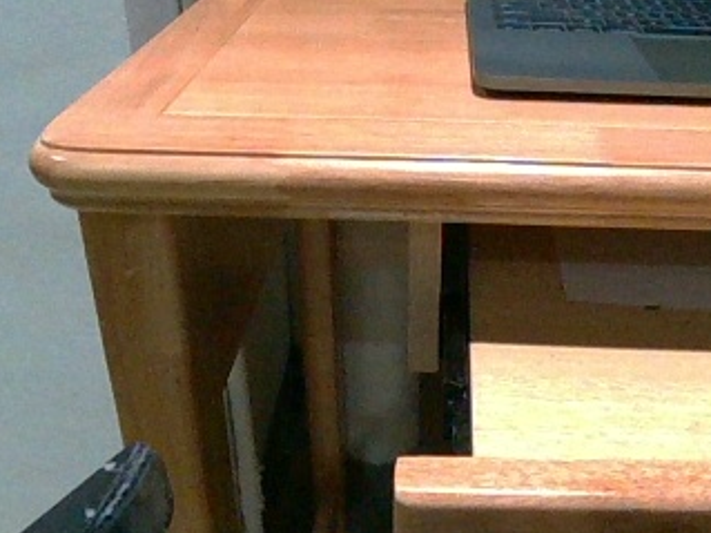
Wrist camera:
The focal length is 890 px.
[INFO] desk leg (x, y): (181, 420)
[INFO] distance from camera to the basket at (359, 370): no basket in view
